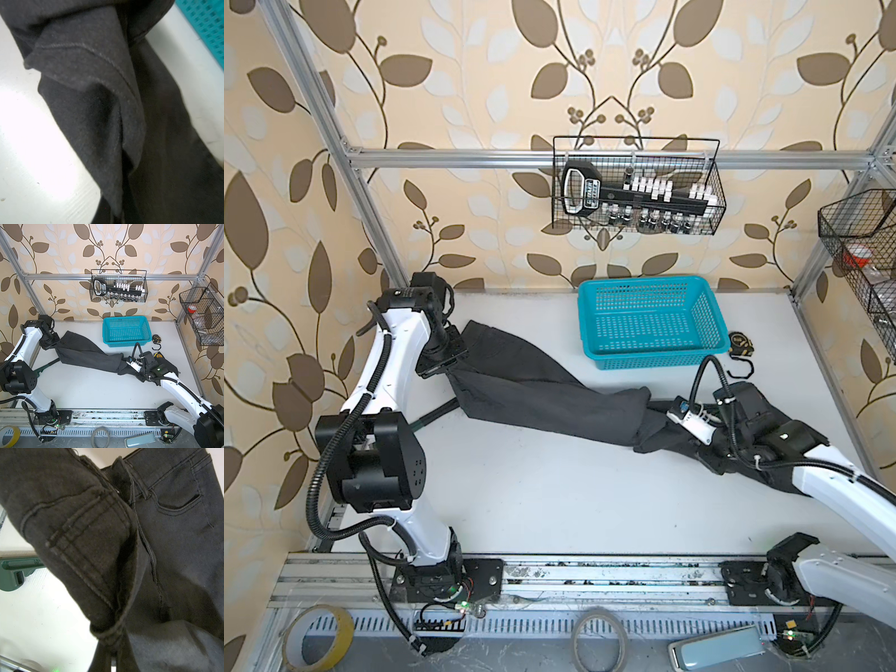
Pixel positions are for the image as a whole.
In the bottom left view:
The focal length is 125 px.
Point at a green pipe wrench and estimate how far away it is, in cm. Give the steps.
Position in the image: (13, 572)
Edge pixels: (16, 557), (18, 588)
Apparent size = √((18 - 16)² + (588 - 557)²) = 31 px
Actual size ≈ 5.5 cm
Depth = focal length × actual size / apparent size = 125 × 5.5 / 31 = 22.2 cm
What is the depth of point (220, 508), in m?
0.234
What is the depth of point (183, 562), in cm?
24.4
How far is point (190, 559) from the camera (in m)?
0.244
